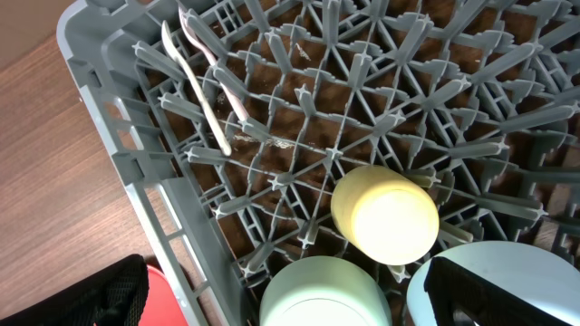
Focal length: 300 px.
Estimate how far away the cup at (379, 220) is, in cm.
20.2
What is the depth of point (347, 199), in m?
0.223
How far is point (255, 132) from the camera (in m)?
0.287
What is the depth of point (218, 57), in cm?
32.0
